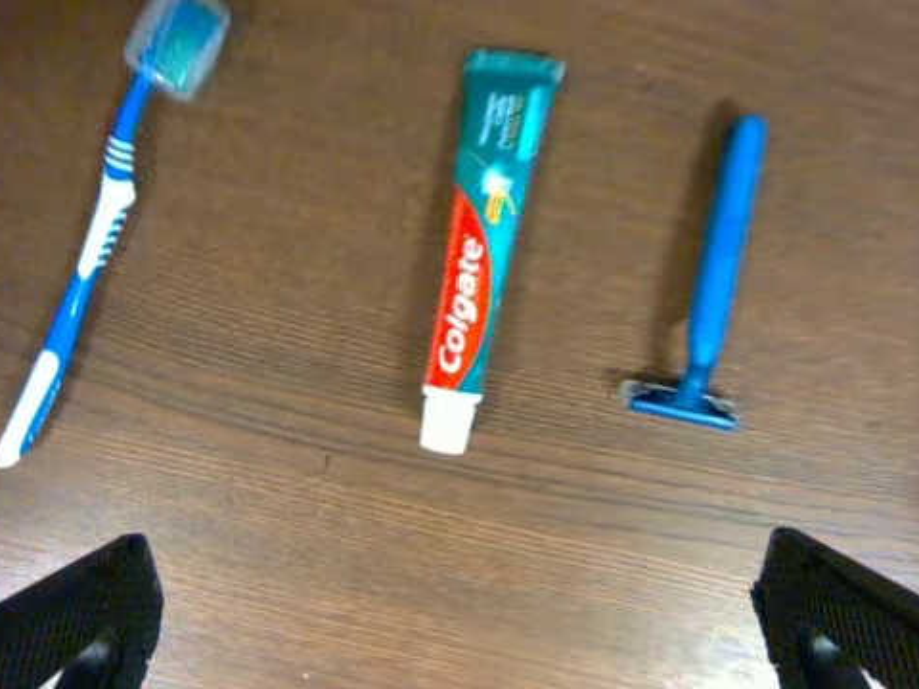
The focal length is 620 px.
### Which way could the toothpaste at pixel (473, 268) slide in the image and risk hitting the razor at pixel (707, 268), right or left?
right

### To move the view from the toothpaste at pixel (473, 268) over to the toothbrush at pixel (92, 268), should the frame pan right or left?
left

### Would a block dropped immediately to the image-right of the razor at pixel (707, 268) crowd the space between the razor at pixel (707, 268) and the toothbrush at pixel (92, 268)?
no

